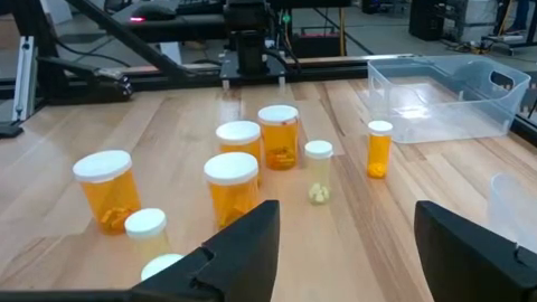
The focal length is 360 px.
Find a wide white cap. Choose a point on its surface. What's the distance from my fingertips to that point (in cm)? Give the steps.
Where the fingertips would meet: at (353, 213), depth ≈ 10.9 cm
Wide white cap: at (238, 132), depth ≈ 37.1 cm
Forward = object depth - fingertip depth = 37.1 - 10.9 = 26.2 cm
Right of the fingertips ≈ -9.2 cm
Down from the fingertips ≈ -3.8 cm
Straight-line distance = √(forward² + right² + down²) = √(26.2² + (-9.2)² + (-3.8)²) = 28.0 cm
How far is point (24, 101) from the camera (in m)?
0.581
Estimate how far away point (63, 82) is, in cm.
63.3
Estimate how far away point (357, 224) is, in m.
0.350
